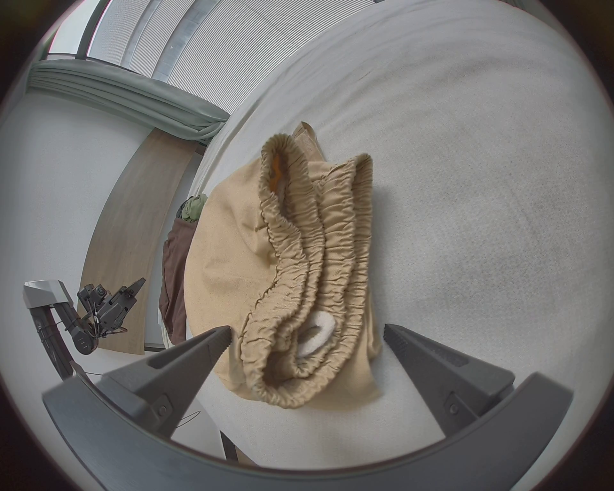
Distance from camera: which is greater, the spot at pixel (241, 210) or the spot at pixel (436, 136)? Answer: the spot at pixel (241, 210)
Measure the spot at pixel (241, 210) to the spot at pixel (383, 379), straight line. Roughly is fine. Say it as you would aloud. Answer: sixteen centimetres
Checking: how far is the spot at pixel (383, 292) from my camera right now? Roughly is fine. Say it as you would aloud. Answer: eight centimetres
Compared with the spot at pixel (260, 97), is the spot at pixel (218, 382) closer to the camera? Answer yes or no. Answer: yes
